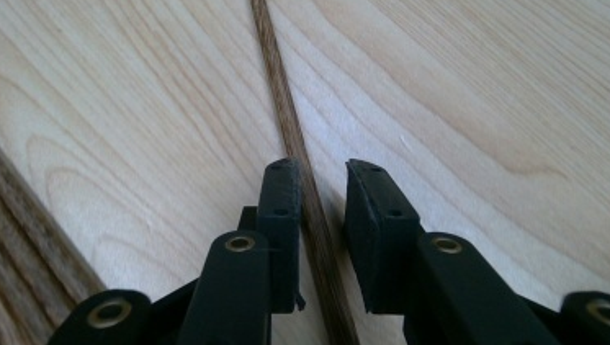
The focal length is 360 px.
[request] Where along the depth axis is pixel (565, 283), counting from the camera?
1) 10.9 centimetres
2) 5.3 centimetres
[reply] 1
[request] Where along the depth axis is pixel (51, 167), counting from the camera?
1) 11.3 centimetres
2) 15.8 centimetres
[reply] 1
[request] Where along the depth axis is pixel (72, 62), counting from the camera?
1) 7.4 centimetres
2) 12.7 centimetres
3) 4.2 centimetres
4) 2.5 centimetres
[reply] 2
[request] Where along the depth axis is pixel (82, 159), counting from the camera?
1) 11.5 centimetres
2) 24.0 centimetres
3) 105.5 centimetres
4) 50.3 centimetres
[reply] 1
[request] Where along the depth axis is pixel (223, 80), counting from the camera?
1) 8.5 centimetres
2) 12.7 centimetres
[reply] 2
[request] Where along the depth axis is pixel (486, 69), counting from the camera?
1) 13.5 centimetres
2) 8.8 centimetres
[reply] 1
